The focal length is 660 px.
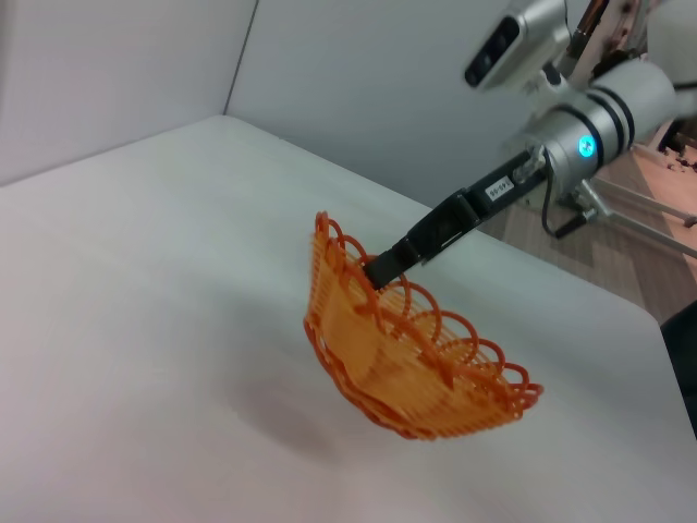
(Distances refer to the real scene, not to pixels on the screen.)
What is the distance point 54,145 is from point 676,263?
10.093 feet

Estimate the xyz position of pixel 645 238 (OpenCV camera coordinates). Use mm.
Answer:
(1460, -127, 3217)

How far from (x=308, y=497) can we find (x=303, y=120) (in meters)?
0.603

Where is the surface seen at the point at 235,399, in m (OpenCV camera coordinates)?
(-0.063, 0.081, 0.397)

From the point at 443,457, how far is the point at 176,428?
167mm

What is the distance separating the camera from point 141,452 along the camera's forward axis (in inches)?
13.35

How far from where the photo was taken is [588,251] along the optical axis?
276.7cm

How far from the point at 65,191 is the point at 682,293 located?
2710mm

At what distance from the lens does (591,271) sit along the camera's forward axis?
257.5cm

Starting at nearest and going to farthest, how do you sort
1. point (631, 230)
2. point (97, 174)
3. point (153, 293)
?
1. point (153, 293)
2. point (97, 174)
3. point (631, 230)

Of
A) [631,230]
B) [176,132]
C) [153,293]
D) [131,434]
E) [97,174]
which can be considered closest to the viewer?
[131,434]

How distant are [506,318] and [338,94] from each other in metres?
0.383

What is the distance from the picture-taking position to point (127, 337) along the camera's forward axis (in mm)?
411

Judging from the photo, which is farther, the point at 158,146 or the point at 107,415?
the point at 158,146

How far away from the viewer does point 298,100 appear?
85.6 cm

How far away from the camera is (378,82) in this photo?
0.830 m

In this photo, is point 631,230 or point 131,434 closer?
point 131,434

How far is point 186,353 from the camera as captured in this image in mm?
418

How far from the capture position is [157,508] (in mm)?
315

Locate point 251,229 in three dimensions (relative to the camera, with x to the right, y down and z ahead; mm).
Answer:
(-81, -32, 595)

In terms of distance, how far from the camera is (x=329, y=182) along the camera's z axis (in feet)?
2.499

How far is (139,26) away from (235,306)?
28.3 cm

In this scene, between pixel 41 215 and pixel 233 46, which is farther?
pixel 233 46
